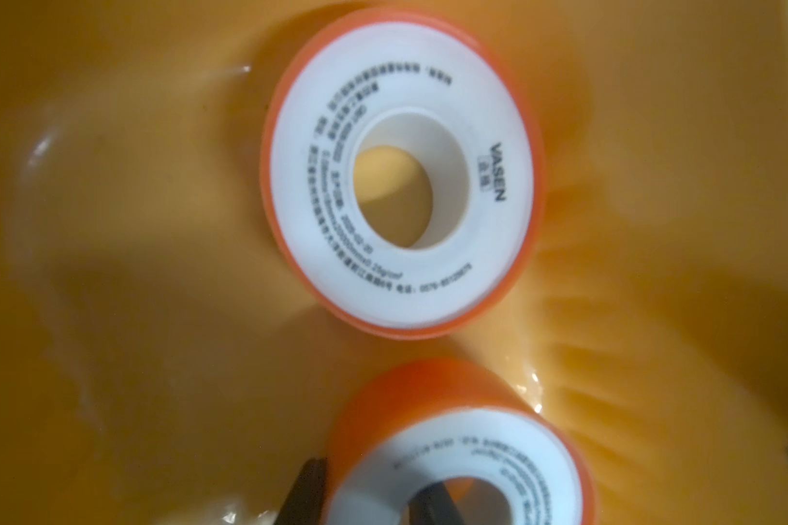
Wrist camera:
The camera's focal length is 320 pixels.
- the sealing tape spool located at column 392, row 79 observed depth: 7.4 cm
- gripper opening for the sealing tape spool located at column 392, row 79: 6.6 cm
